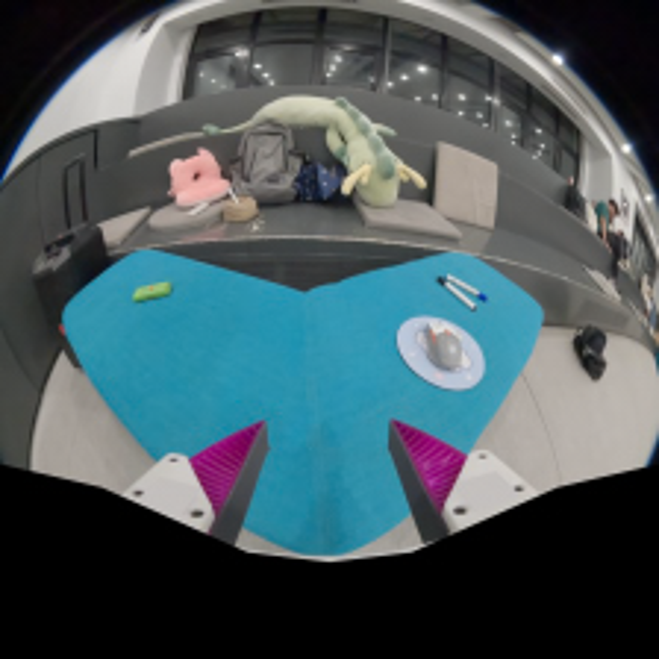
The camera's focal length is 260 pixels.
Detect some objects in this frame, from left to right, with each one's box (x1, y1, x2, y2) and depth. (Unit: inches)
- green eraser: [132, 282, 171, 303], 20.7 in
- gray cushion: [147, 203, 221, 232], 34.7 in
- pink plush pillow: [168, 147, 229, 206], 39.8 in
- green dragon plush toy: [203, 97, 427, 206], 36.7 in
- brown pouch: [221, 197, 259, 221], 36.2 in
- gray backpack: [229, 121, 303, 203], 38.8 in
- dark blue bag: [294, 162, 347, 203], 42.6 in
- gray cushion: [353, 194, 462, 241], 43.0 in
- light blue plate: [397, 318, 485, 391], 19.5 in
- gray computer mouse: [427, 324, 462, 371], 18.1 in
- gray cushion: [432, 141, 497, 229], 46.0 in

